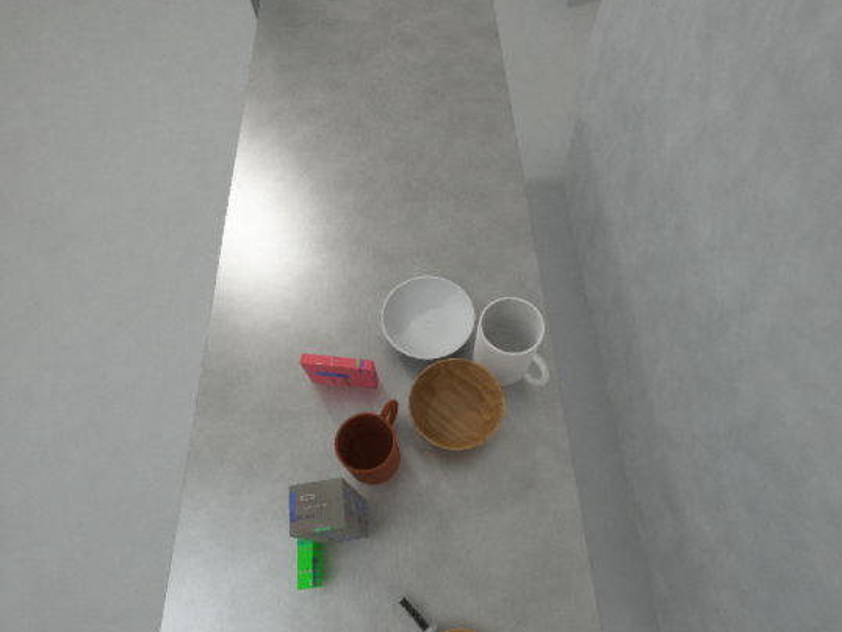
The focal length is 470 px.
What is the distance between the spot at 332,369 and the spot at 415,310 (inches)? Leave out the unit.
7.0
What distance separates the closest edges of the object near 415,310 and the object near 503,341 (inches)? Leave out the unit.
0.4
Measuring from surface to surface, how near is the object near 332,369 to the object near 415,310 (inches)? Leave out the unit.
1.7
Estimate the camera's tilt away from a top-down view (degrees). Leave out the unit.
29
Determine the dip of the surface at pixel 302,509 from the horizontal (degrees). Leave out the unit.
0
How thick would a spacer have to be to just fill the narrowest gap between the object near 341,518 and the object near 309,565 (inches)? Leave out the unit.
0.4
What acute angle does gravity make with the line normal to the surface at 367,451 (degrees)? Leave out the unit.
0
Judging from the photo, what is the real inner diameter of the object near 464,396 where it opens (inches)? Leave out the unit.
4.9
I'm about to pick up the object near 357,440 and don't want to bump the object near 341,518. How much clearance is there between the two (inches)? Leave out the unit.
0.8
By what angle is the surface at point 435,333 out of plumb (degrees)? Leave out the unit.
90
